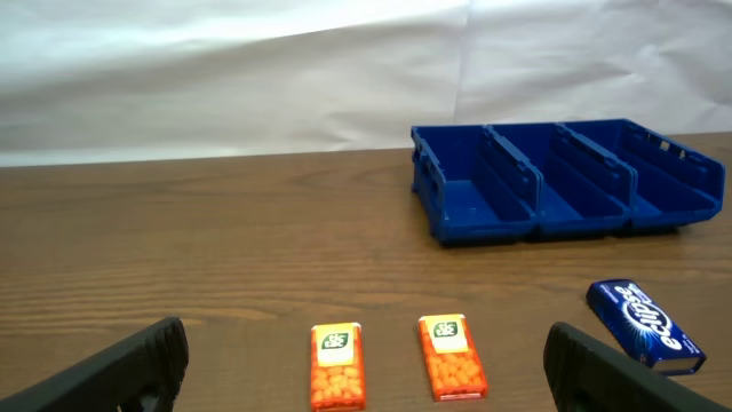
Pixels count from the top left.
delta to the orange box at (x=459, y=379) (gripper frame) ... 2.5 in to the right / 5.7 in down / 4.3 in forward
the blue pack at (x=652, y=338) or the blue tray at (x=573, y=177) nearest fingertips ... The blue pack
